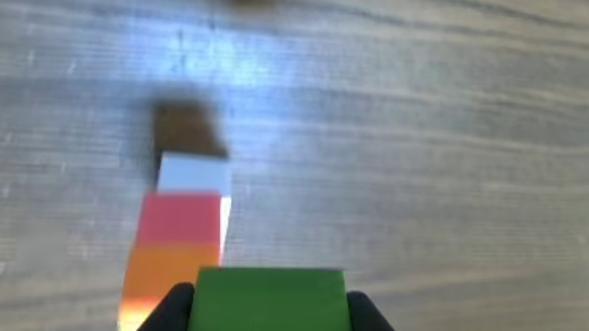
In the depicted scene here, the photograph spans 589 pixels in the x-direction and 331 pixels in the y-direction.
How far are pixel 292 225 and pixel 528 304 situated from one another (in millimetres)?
138

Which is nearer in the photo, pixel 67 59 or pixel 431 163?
pixel 67 59

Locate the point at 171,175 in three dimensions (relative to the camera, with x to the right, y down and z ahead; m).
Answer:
(-0.044, 0.003, 0.185)

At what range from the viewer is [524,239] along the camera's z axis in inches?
9.64

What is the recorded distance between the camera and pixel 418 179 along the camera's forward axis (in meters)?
0.216

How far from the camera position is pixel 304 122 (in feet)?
0.636

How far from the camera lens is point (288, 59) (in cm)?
17.9

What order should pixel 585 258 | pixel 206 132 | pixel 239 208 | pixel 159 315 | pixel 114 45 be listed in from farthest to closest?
pixel 585 258 → pixel 239 208 → pixel 206 132 → pixel 114 45 → pixel 159 315

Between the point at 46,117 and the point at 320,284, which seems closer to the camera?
the point at 320,284

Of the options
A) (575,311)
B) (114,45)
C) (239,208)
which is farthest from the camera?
(575,311)

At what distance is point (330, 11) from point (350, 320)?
0.380ft

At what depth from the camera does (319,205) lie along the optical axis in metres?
0.217

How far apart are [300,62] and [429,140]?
0.063 meters

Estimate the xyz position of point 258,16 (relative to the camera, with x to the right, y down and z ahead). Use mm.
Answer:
(-12, -49, 169)

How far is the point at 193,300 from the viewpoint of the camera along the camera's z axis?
8.6 centimetres

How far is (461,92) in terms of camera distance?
0.196 meters

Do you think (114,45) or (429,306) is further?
(429,306)

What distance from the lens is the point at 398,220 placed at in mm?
228

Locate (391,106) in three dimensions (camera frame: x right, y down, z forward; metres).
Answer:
(0.036, -0.022, 0.195)

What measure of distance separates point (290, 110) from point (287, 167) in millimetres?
25

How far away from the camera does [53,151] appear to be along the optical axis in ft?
0.610

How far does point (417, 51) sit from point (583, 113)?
0.253 ft
